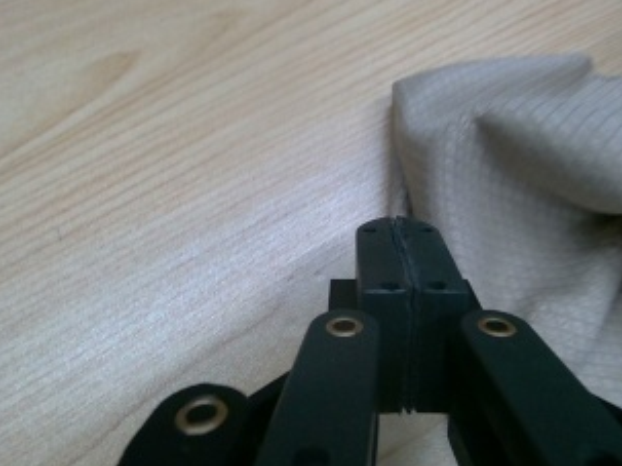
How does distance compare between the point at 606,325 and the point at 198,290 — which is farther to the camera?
the point at 198,290

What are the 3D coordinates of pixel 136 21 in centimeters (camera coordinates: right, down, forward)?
(-5.7, -6.9, 14.9)

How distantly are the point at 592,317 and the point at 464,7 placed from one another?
0.381 ft

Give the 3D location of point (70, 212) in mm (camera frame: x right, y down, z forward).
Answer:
(-63, -5, 122)

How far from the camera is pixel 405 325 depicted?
0.07 meters

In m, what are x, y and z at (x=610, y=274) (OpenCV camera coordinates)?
(0.066, 0.009, 0.093)

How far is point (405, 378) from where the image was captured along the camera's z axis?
2.94 inches

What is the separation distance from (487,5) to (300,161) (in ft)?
0.30

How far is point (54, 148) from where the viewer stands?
5.12 inches

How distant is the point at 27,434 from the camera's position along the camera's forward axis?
101mm

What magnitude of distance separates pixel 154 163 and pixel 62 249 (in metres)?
0.03

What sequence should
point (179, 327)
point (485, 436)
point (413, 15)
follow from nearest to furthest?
point (485, 436) < point (179, 327) < point (413, 15)

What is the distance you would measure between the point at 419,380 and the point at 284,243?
0.182 ft

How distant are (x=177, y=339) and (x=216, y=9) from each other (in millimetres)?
109

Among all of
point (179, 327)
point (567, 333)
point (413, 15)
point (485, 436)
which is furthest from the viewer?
point (413, 15)

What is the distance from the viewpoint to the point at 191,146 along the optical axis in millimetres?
130

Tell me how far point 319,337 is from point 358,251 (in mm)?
23

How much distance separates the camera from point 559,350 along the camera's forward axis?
88mm

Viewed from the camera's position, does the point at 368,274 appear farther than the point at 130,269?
No

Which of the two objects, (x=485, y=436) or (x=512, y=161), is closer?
(x=485, y=436)

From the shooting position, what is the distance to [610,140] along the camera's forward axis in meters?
0.09

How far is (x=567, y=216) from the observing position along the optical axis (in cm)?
9.9

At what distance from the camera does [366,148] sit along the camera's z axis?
0.13 metres
